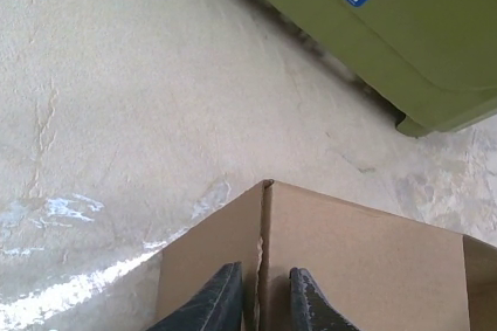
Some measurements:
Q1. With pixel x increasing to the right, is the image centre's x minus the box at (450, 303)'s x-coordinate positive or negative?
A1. negative

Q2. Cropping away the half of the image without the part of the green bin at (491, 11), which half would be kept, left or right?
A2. right

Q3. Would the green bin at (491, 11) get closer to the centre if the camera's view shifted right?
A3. yes

